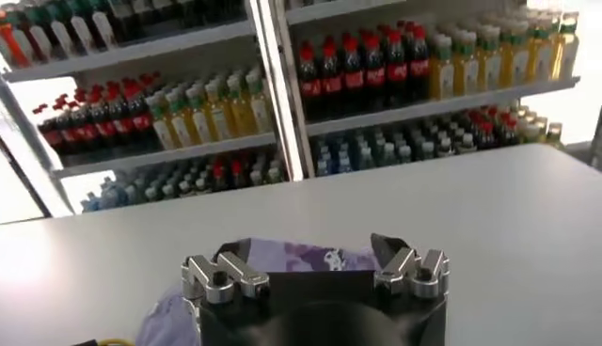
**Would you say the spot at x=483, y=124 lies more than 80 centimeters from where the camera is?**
Yes.

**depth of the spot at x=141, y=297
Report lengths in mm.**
About 385 millimeters.

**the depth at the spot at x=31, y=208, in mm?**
About 2101 millimeters.

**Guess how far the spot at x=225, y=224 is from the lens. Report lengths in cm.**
About 49 centimeters.

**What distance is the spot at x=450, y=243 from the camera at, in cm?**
About 37 centimeters.

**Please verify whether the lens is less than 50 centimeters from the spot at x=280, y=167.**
No.

